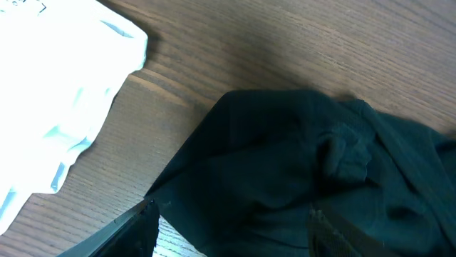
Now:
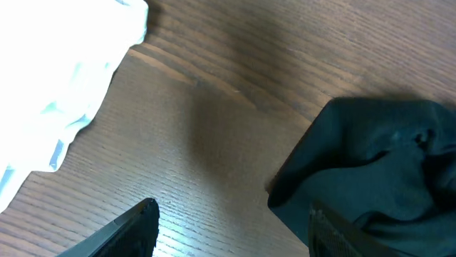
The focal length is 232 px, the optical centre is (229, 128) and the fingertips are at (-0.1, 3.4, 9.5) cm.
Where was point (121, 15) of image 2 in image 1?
[121, 45]
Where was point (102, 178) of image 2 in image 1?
[102, 199]
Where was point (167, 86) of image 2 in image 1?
[164, 109]
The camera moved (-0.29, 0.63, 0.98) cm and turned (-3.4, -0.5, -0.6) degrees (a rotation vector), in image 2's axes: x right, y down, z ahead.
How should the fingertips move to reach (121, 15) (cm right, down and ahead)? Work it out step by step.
Same point in image 1: (121, 45)
Lens distortion: small, but the shift is too small to rely on once the turn is undone
Depth by eye ≈ 17.1 cm
Right of the camera ≈ -8.1 cm
Down from the camera ≈ -8.4 cm
From the fingertips = (right, down, depth) − fingertips = (-8.1, -8.4, 17.1) − (-0.1, 3.4, 9.5) = (-8.0, -11.8, 7.6) cm
If I closed now, would that point be between the fingertips? no
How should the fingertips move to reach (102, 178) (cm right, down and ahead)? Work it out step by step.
Same point in image 1: (102, 199)
Lens distortion: small
With the camera's turn undone = (102, 199) rotated by (3.4, 0.5, 0.6) degrees = (106, 183)
Disparity in y = 183 − 178 = 5 px, too small to triangulate
Depth by eye ≈ 19.4 cm
Right of the camera = (x − centre x) × depth / focal length = (102 − 229) × 19.4 / 232 = -10.6 cm
Down from the camera = (y − centre y) × depth / focal length = (178 − 128) × 19.4 / 232 = 4.2 cm
From the fingertips = (right, down, depth) − fingertips = (-10.6, 4.2, 19.4) − (-0.1, 3.4, 9.5) = (-10.5, 0.8, 9.9) cm
If I closed now, would that point be between the fingertips? no
